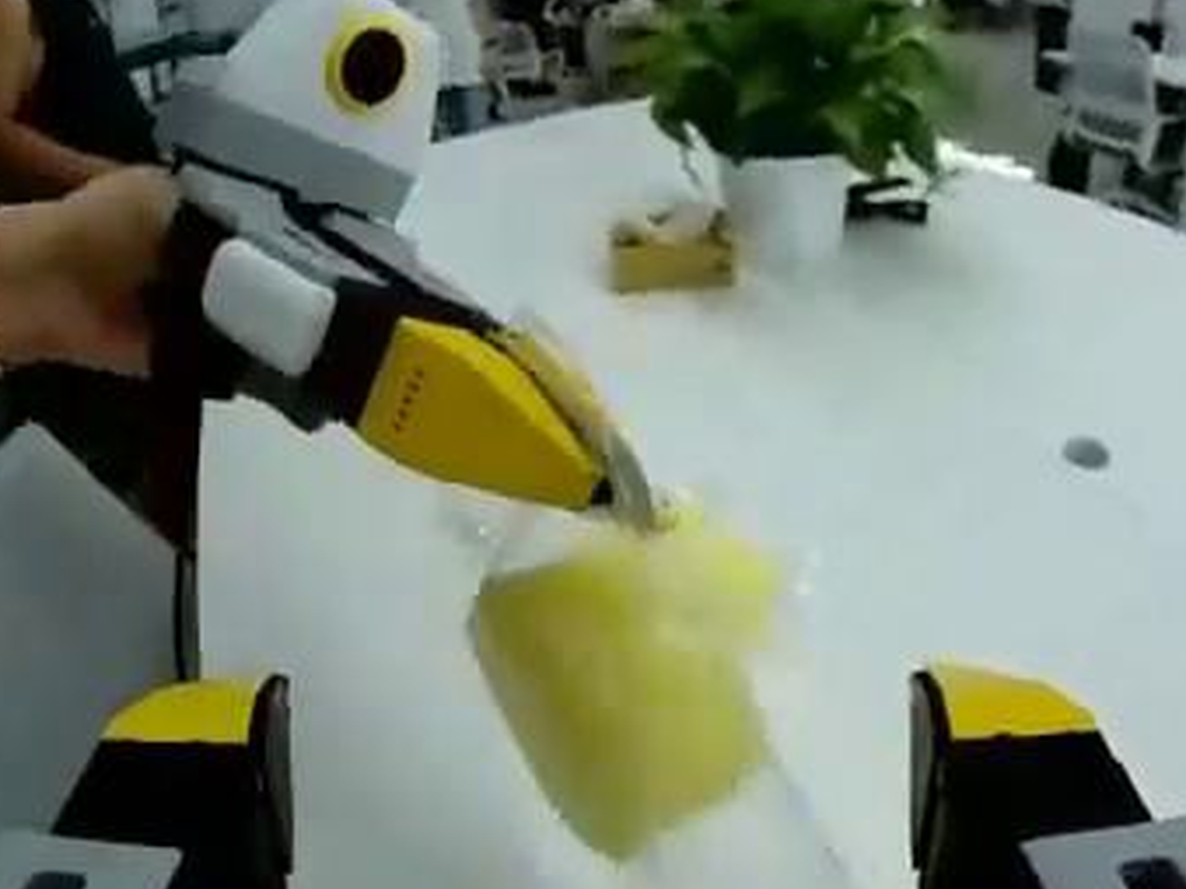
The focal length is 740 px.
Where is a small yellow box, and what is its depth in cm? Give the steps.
Position in the image: (641, 264)
Opposite edges: (611, 261), (733, 249)
Apparent size = √((733 − 611)² + (261 − 249)²) = 123 px
True size ≈ 13.1 cm
Distance = focal length × true size ÷ apparent size = 740 × 13.1 ÷ 123 = 78.8 cm
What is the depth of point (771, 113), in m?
0.713
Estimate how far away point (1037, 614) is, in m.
0.346
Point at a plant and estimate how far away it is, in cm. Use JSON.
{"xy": [781, 64], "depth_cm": 69.1}
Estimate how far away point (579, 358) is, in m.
0.687
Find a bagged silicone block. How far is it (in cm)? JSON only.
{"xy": [617, 642], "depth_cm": 14.0}
